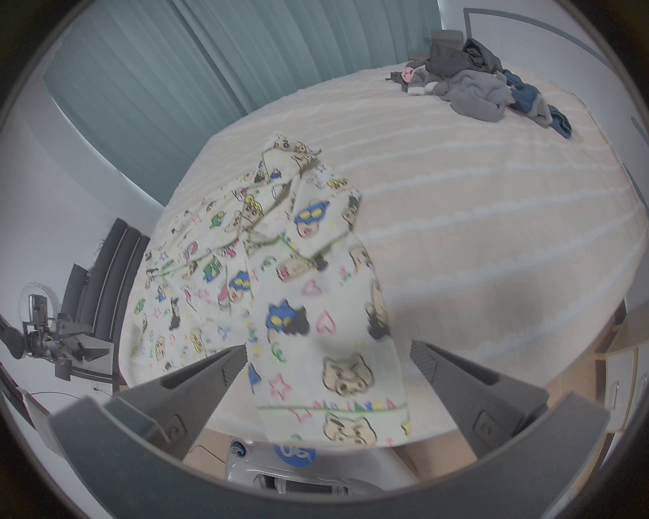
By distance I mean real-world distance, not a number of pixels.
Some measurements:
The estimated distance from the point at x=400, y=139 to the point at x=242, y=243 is 34.6 centimeters.
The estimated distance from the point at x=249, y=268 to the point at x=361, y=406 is 21.7 centimeters.
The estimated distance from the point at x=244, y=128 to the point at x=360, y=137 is 71.0 centimeters.
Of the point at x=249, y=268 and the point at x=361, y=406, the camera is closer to the point at x=361, y=406.
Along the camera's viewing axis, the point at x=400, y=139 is 28.1 centimeters out.
